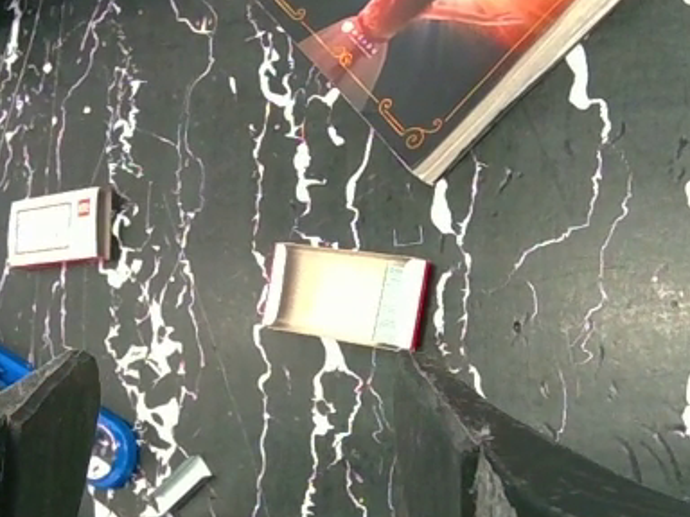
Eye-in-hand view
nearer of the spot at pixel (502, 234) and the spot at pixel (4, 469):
the spot at pixel (4, 469)
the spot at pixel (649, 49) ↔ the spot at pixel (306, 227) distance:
16.1 cm
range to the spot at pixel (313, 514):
34.3 cm
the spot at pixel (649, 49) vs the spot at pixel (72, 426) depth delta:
18.2 cm
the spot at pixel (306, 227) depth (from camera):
36.7 cm
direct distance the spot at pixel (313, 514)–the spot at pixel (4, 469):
26.4 cm
